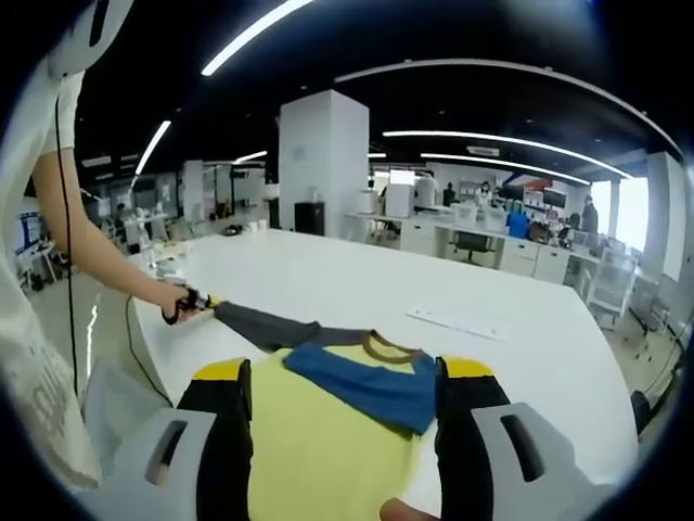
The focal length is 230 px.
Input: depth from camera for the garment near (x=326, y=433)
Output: Approximately 0.9ft.
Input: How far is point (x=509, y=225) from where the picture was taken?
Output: 6.6ft.
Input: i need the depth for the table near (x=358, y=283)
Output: 2.7ft or so.
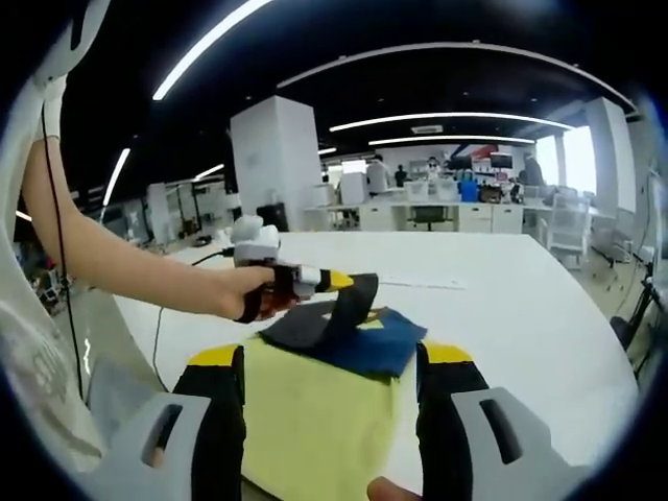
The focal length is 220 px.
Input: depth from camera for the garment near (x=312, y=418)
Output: Approximately 0.8ft.
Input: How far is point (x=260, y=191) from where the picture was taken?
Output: 10.5ft.
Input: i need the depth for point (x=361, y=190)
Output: 8.6ft or so.
